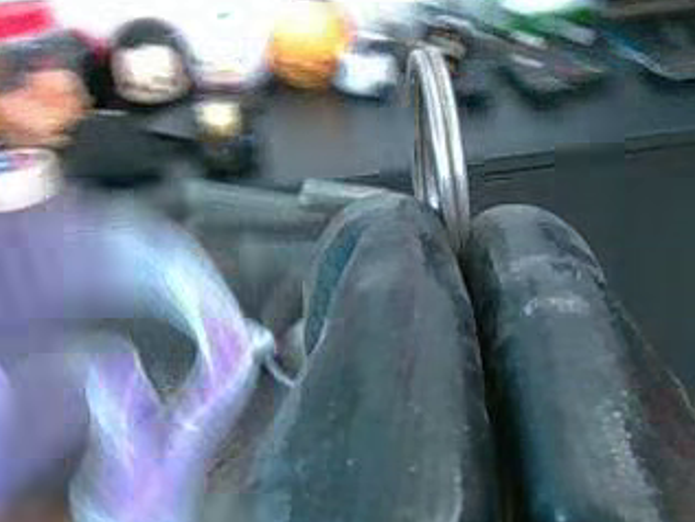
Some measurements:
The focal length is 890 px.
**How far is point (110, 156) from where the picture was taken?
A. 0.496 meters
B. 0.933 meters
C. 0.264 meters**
B. 0.933 meters

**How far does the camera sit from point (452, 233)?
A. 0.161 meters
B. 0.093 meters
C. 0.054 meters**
B. 0.093 meters

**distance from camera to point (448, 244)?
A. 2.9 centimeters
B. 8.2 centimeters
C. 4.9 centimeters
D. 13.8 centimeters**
B. 8.2 centimeters

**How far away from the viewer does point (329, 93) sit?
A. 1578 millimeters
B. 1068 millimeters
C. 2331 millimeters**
B. 1068 millimeters

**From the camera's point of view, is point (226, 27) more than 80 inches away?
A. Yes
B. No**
B. No

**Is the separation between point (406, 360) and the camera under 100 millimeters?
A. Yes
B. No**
A. Yes

